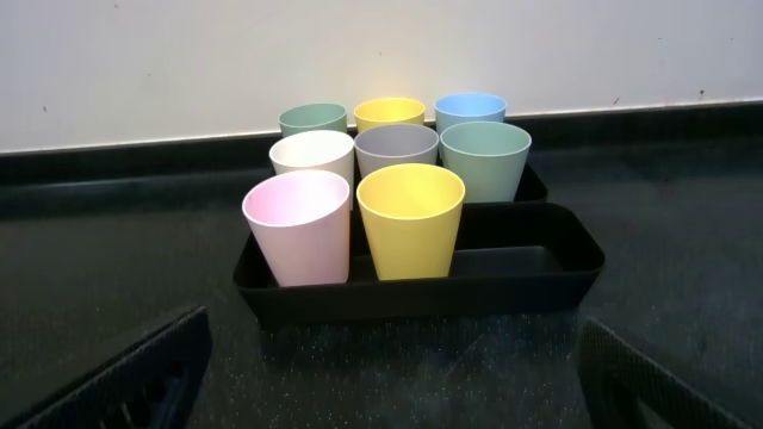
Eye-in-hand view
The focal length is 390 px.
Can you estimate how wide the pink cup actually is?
Approx. 6.6 cm.
